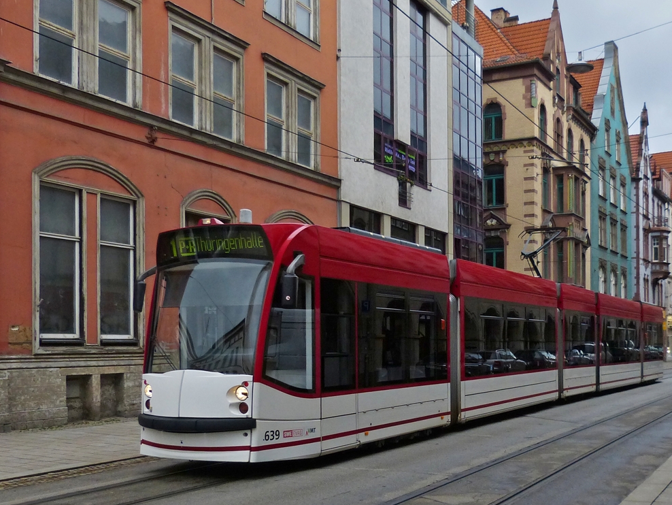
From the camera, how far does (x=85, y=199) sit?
624 inches

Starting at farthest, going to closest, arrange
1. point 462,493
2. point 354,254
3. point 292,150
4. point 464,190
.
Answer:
point 464,190 > point 292,150 > point 354,254 > point 462,493

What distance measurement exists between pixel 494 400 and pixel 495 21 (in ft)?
123

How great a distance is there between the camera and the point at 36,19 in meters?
15.0

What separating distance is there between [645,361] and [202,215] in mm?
17861

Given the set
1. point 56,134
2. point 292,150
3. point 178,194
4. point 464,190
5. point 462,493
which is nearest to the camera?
point 462,493

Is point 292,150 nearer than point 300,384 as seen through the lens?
No

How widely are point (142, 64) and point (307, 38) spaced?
6895 mm

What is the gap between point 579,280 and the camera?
4705 centimetres

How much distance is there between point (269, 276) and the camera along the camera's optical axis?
9702 millimetres

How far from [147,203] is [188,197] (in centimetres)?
135

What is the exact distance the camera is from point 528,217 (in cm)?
4155

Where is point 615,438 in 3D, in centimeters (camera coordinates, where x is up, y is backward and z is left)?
(-287, -1355, -432)

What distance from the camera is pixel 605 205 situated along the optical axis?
5526 cm

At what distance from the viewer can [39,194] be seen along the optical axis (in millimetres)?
14817

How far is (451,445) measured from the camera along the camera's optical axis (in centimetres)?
1259

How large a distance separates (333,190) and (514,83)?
21.4 meters

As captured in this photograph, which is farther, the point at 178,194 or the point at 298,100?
the point at 298,100

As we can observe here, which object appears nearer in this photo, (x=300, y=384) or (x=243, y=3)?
(x=300, y=384)

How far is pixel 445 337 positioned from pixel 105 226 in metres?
6.83

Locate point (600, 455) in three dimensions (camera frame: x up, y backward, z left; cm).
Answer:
(-269, -1162, -350)

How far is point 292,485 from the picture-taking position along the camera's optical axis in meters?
8.94

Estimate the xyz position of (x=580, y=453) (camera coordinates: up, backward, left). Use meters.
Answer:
(-2.69, -11.74, -3.27)
